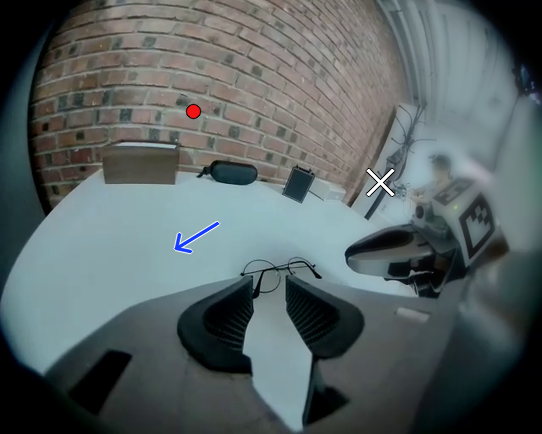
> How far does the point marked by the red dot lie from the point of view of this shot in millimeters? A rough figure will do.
294 mm
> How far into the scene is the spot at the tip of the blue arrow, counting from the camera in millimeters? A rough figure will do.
159 mm
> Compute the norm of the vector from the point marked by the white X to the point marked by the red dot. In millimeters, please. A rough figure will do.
1486 mm
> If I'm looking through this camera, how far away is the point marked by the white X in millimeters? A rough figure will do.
1003 mm
